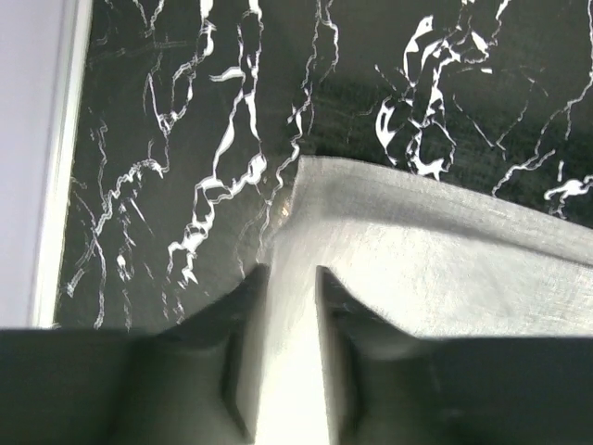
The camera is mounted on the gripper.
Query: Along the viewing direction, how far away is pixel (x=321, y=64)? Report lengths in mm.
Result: 227 millimeters.
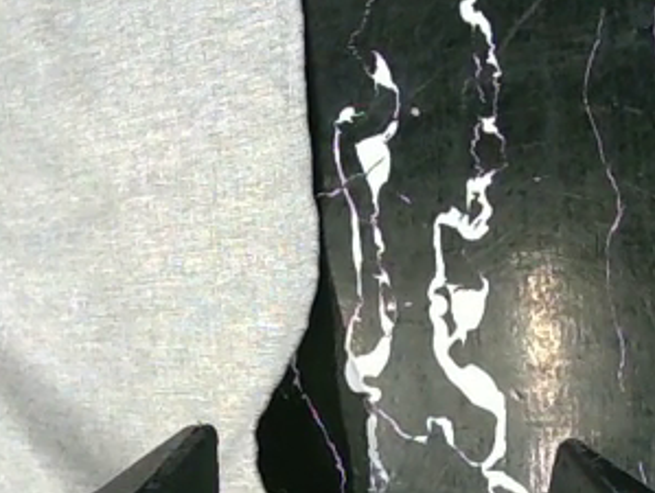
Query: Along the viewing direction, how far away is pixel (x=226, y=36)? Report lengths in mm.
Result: 343 millimeters.
